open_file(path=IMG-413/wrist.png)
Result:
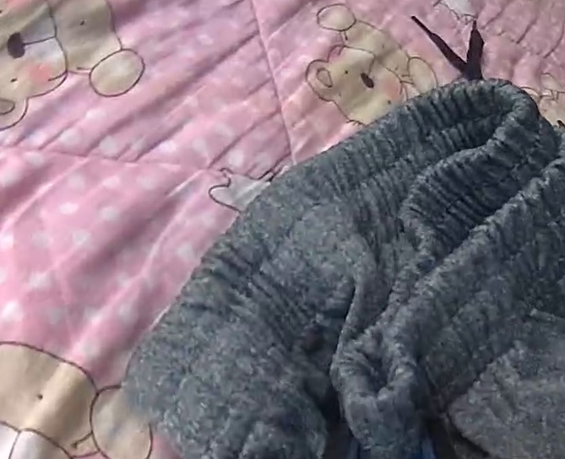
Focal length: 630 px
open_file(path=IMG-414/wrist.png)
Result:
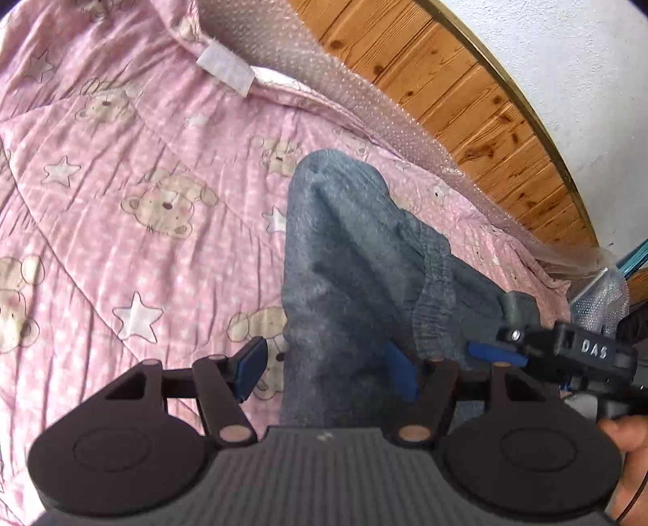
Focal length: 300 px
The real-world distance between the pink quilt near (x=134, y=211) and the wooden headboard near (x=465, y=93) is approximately 428 mm.
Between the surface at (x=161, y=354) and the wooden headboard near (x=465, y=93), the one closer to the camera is the surface at (x=161, y=354).
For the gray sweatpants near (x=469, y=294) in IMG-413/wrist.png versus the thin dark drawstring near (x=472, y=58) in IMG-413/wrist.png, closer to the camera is the gray sweatpants.
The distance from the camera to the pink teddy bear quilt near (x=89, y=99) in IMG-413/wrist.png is 177 mm.
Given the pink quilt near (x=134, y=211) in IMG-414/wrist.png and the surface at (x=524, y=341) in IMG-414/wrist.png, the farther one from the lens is the surface at (x=524, y=341) in IMG-414/wrist.png.
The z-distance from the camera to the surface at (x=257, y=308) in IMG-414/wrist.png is 182 mm.
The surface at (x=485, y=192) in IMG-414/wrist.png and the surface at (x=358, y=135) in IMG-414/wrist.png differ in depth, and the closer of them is the surface at (x=358, y=135) in IMG-414/wrist.png.
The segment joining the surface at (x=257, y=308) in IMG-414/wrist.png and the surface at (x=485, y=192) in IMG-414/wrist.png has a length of 516 mm.
